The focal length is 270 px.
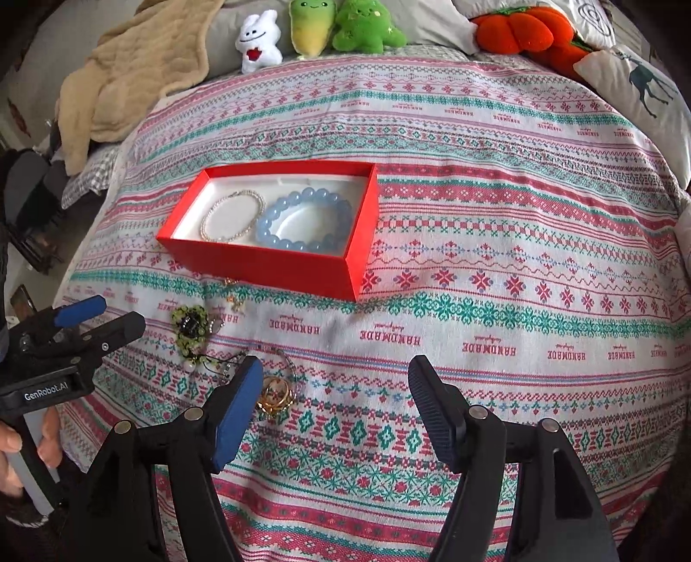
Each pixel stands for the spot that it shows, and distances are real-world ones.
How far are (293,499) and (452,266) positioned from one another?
19.8 centimetres

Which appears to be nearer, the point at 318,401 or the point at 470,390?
the point at 470,390

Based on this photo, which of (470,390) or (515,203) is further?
(515,203)

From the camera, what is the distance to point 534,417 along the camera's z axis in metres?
0.132

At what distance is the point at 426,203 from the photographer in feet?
0.749

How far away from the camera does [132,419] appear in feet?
0.565

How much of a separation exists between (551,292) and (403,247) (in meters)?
0.132

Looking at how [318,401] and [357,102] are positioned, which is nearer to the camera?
[318,401]

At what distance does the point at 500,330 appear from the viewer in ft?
0.530

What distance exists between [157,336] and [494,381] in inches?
11.35

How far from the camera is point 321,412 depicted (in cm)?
16.8

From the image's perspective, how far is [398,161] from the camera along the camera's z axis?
0.246m

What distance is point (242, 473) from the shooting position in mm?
148

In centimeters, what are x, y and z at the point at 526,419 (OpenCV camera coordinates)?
(13.0, 8.7, 13.3)

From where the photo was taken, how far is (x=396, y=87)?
0.300m

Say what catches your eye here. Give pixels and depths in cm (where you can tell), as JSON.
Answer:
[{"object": "beige blanket", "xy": [125, 73]}, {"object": "pearl bracelet", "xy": [233, 215]}, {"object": "green bead bracelet", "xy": [189, 324]}, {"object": "red box", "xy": [276, 266], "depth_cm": 18.1}, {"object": "blue bead bracelet", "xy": [304, 220]}, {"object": "orange pumpkin cushion", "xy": [526, 30]}]

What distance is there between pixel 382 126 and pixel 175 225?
0.257 meters

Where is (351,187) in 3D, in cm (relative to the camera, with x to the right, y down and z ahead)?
(1.1, -8.2, 19.8)
